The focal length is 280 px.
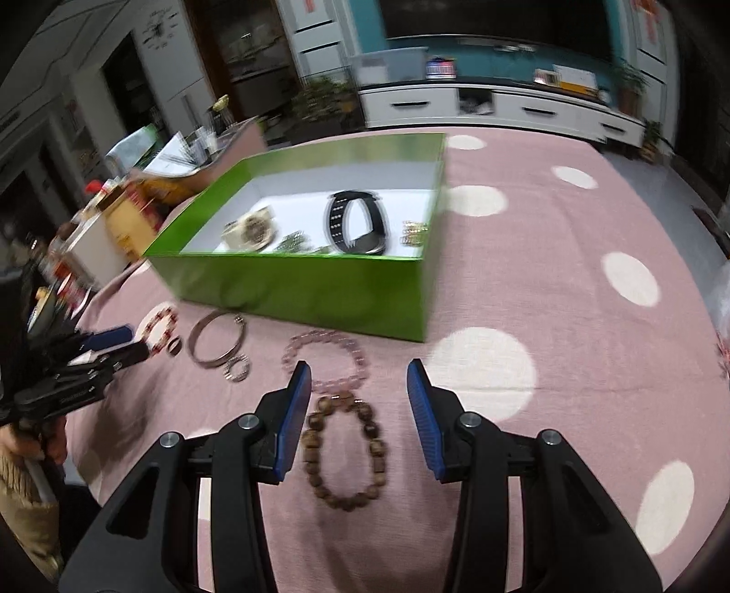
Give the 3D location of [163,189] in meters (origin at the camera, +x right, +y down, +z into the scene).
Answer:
(-0.380, -0.205, 0.413)

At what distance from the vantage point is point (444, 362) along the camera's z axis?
17.1 cm

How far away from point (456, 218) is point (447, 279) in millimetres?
86

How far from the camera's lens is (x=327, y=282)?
16.3 centimetres

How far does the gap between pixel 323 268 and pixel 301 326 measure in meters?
0.077

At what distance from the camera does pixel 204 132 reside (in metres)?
0.432

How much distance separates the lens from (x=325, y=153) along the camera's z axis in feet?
1.007

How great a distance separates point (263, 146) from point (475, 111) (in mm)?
1525

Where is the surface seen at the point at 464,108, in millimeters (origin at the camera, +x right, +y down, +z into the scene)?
(653, -1185, 1400)

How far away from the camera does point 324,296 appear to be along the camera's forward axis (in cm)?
17.5

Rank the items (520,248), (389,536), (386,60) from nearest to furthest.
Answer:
(389,536) → (520,248) → (386,60)

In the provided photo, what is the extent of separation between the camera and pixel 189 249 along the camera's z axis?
283mm

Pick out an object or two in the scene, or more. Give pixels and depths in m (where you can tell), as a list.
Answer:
- brown bracelet [315, 434]
- box [297, 283]: 0.173 m
- cream watch [251, 231]: 0.279 m
- pink bracelet [320, 340]
- black strap [338, 224]: 0.202 m

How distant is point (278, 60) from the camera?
108.31 inches

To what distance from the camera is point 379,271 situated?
14.2 centimetres

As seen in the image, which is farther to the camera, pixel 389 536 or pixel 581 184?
pixel 581 184

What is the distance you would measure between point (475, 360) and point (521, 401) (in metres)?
0.041

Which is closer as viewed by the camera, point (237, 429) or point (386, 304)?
point (237, 429)
